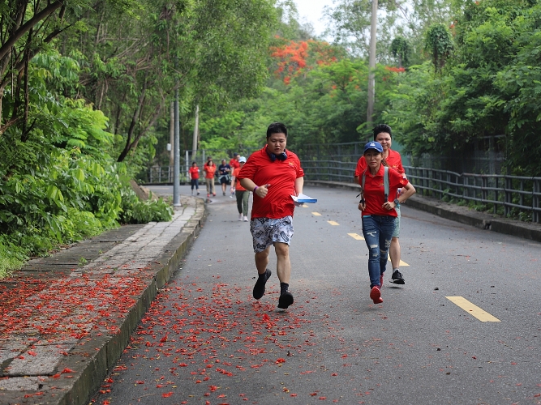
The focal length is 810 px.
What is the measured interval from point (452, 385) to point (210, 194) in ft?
99.3

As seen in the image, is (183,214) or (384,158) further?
(183,214)

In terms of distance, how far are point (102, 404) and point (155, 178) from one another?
179 ft

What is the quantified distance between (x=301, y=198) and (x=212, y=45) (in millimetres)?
16762

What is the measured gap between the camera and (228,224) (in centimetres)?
1961

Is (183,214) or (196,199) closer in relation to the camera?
(183,214)

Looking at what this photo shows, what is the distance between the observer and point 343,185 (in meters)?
40.1

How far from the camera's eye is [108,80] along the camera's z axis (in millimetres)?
22303

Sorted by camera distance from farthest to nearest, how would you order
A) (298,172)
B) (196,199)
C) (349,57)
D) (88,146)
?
1. (349,57)
2. (196,199)
3. (88,146)
4. (298,172)

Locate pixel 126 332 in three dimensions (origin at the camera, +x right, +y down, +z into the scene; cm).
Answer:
(-117, 105, 653)

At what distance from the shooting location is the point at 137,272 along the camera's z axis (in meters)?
9.32

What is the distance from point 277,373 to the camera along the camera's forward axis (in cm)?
549

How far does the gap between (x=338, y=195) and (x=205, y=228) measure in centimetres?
1546

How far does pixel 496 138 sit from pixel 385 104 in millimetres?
19018

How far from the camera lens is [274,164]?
8.00 meters

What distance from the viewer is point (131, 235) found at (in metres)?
14.6

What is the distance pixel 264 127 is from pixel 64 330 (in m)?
48.7

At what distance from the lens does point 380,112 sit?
41.7 metres

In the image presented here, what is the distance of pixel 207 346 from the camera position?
6350mm

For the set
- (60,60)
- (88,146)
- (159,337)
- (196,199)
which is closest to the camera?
(159,337)

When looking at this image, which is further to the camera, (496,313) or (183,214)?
(183,214)

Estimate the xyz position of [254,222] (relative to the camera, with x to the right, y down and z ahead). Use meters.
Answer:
(-0.16, 0.20, 8.10)

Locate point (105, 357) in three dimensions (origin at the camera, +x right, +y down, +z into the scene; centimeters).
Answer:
(-114, 108, 560)
